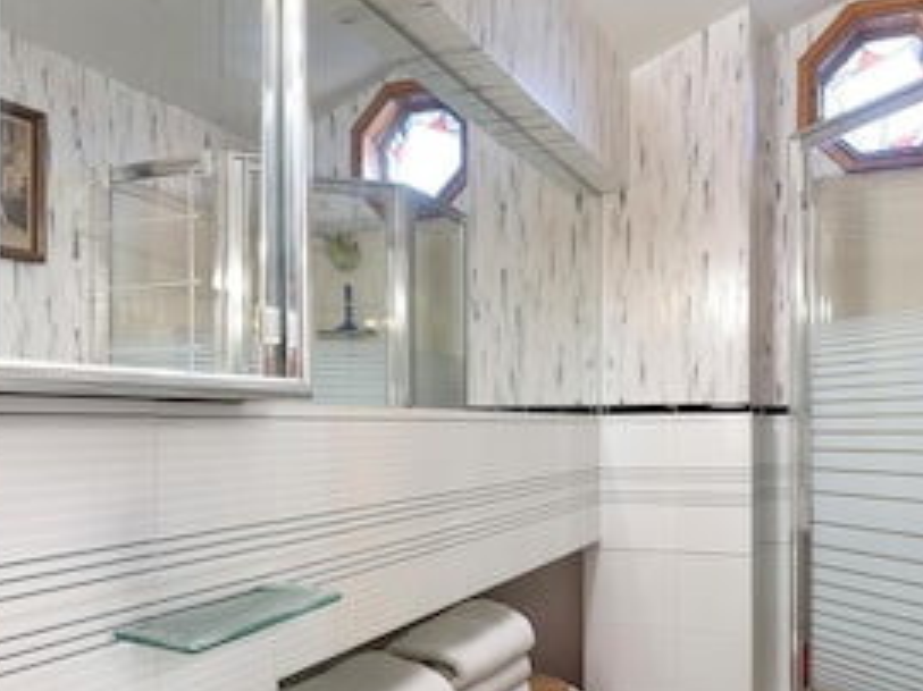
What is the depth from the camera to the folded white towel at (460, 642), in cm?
184.9
